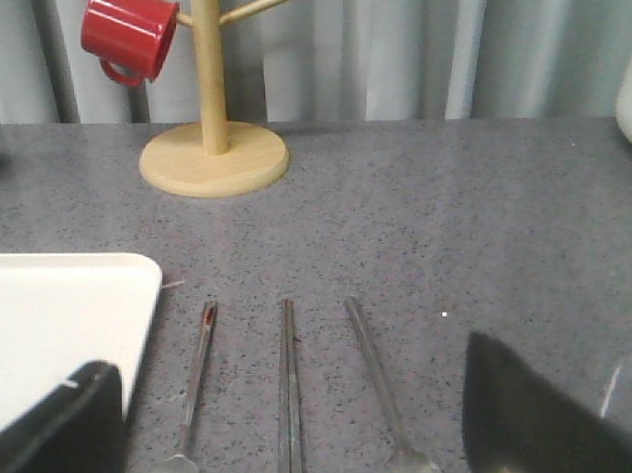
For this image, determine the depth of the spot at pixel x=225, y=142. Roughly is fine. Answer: It's about 61 cm away.
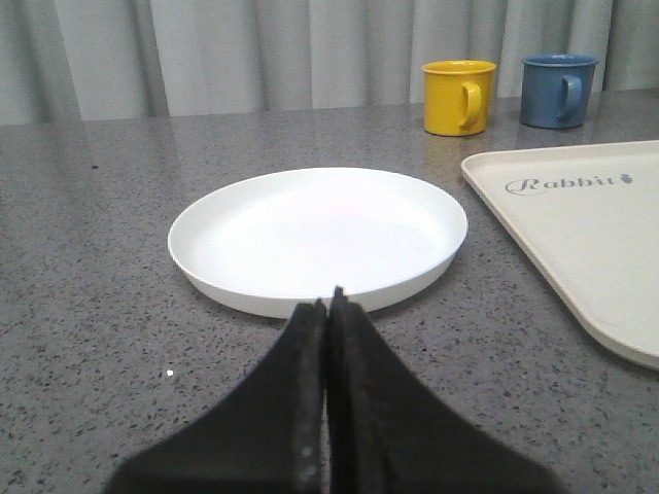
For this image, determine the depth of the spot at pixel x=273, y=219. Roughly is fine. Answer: It's about 37 cm away.
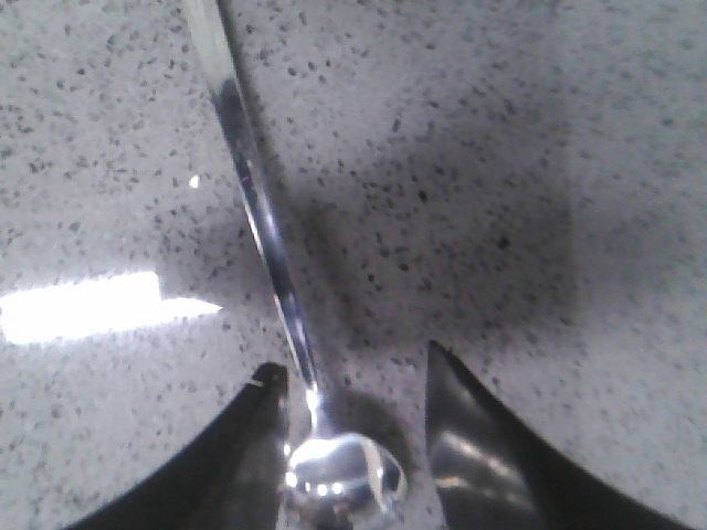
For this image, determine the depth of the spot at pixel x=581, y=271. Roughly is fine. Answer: It's about 16 cm away.
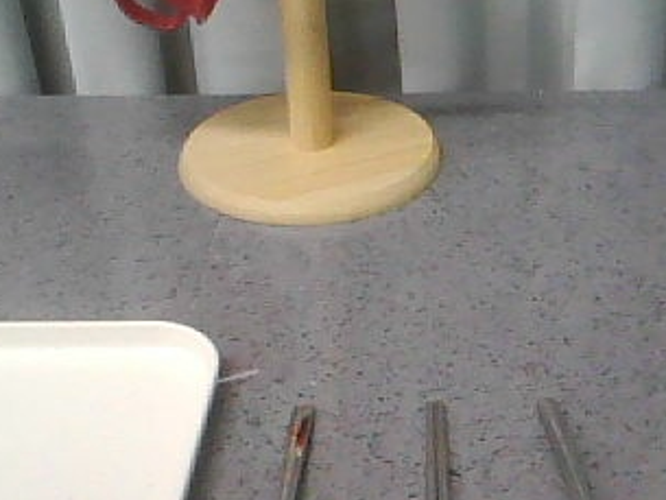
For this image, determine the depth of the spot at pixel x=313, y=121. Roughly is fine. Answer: It's about 61 cm away.
